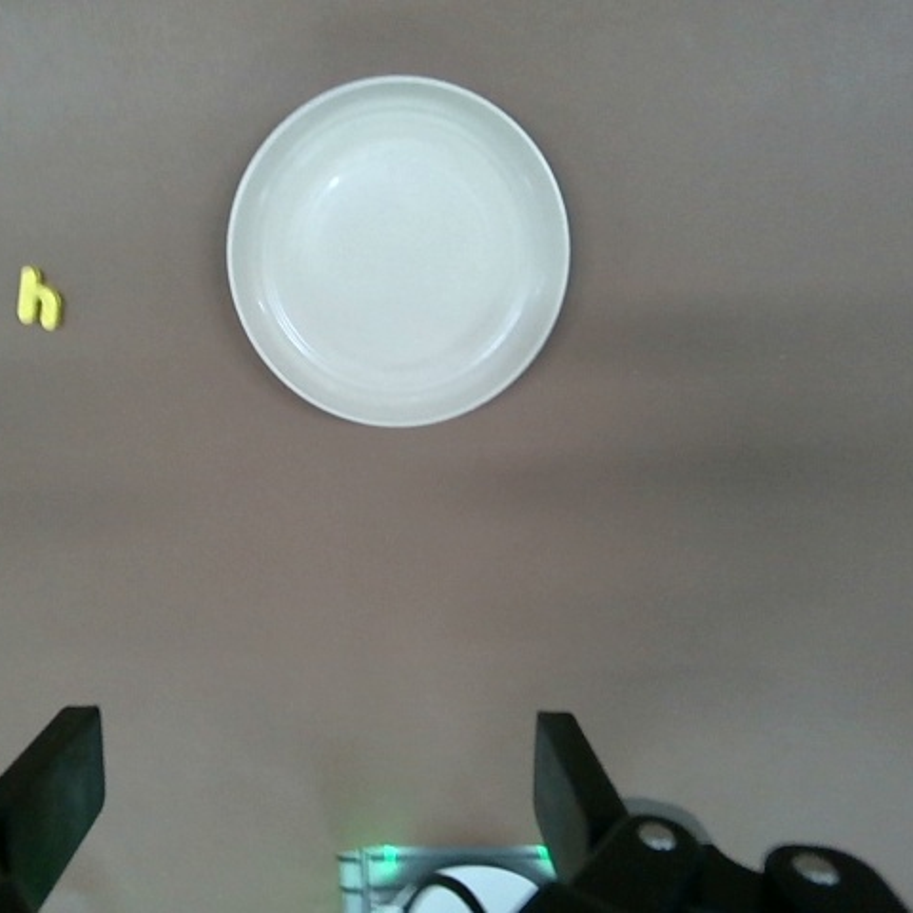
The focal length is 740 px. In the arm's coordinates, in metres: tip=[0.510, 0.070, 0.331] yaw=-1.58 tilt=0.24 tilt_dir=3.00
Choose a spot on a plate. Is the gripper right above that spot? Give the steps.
Plate: pixel (396, 242)
Going straight down, the gripper lands at: (367, 377)
Offset right in the picture ≈ 0.018 m
Offset up in the picture ≈ 0.082 m
Picture right, in the arm's axes = (cos(yaw), sin(yaw)) = (cos(-1.58), sin(-1.58)) = (-0.009, -1.000)
Picture up, in the arm's axes = (-sin(yaw), cos(yaw)) = (1.000, -0.009)
Move = offset right × picture right + offset up × picture up = 0.018 × (-0.009, -1.000) + 0.082 × (1.000, -0.009) = (0.082, -0.019) m
Goal = tip + move = (0.510, 0.070) + (0.082, -0.019) = (0.592, 0.051) m
Length of the move = √(0.082² + (-0.019)²) = 0.084 m
Lined up (within 0.02 m)? 0.084 ≥ 0.02, so no
